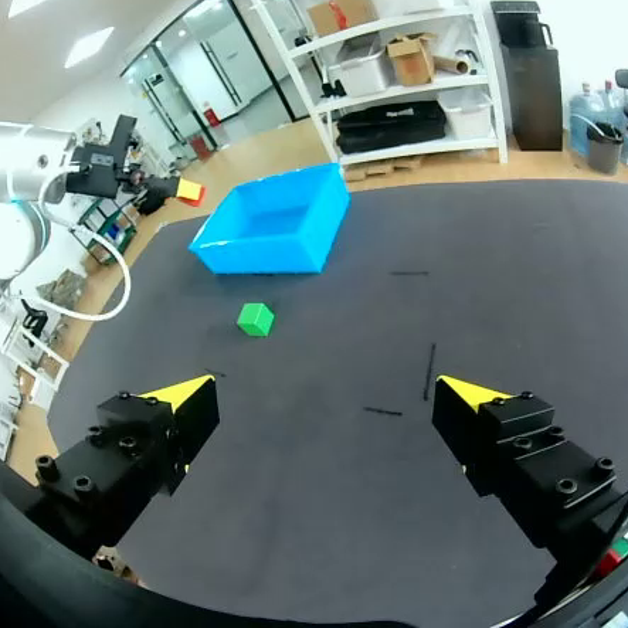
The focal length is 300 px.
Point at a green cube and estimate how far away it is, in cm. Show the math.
Location: (257, 319)
Edges: (251, 335), (261, 302)
Size in pixels = sqrt((261 - 251)^2 + (335 - 302)^2) = 34 px
Actual size: about 4.3 cm
Distance from the camera = focal length * actual size / size in pixels = 300 * 4.3 / 34 = 37.9 cm
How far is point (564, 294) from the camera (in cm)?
24.7
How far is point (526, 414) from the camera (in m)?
0.063
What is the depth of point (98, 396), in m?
0.407
